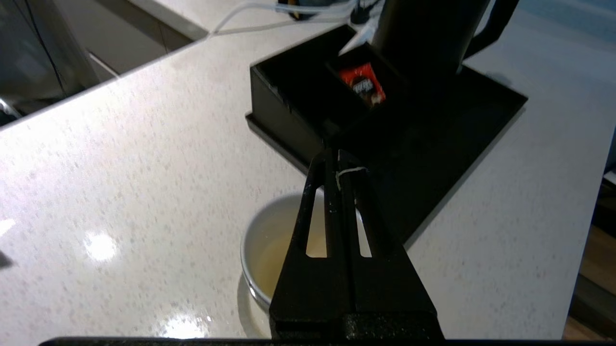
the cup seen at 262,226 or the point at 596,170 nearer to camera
the cup seen at 262,226

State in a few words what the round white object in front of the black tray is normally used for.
Holding drinks

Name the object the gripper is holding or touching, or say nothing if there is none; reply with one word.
Cup

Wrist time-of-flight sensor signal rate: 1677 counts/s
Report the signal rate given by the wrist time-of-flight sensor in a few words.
1677 counts/s

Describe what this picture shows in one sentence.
A black two-fingered gripper is over a white cup on a pale speckled countertop, next to a black tray that holds a red packet and a dark jug-like container with a handle.

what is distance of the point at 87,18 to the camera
0.934 m

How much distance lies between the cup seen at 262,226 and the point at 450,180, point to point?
0.250 m

